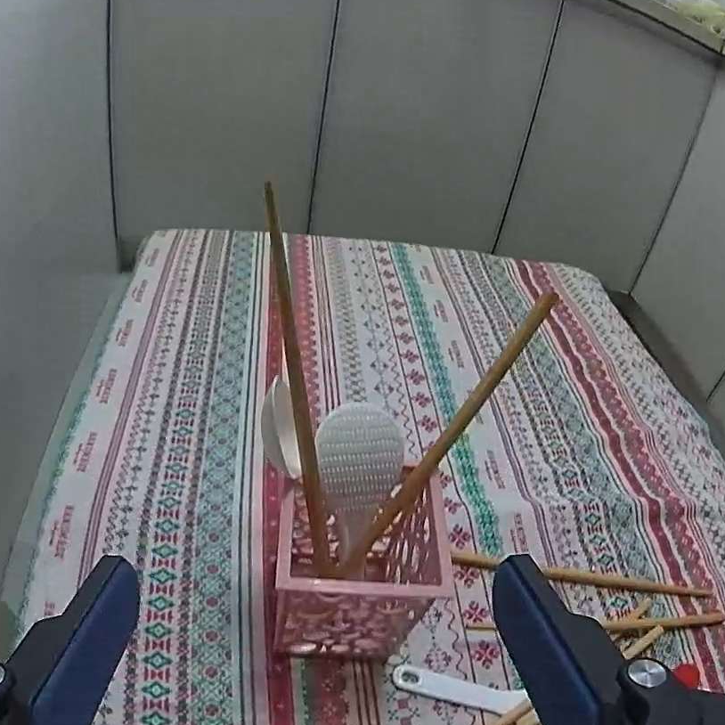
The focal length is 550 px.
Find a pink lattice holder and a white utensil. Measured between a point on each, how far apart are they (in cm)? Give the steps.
Pink lattice holder: pixel (323, 615), depth ~ 25.2 cm
White utensil: pixel (358, 438), depth ~ 26.0 cm
Gap in the image plane ~ 8.7 cm
Depth gap = 26.0 - 25.2 = 0.8 cm
Distance = sqrt(gap in the image plane**2 + depth gap**2) = sqrt(8.7**2 + 0.8**2) = 8.7 cm
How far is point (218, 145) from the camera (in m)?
0.928
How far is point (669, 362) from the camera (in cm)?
106.7
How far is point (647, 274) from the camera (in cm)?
112.7
